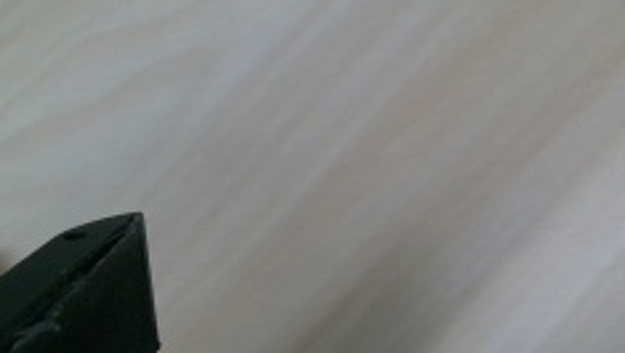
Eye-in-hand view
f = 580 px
Let me check the distance from point x=485, y=346 to point x=621, y=110. (Unit: inches) Number only.
=> 3.4
Not the pixel distance, the real one: how far is point x=19, y=213 from point x=182, y=311, in inches? Number only.
=> 2.1
does point x=182, y=311 exceed 10 inches in distance from the camera
Yes or no?
=> no
i need the depth for point x=264, y=290
(Unit: inches) Number only.
=> 6.5
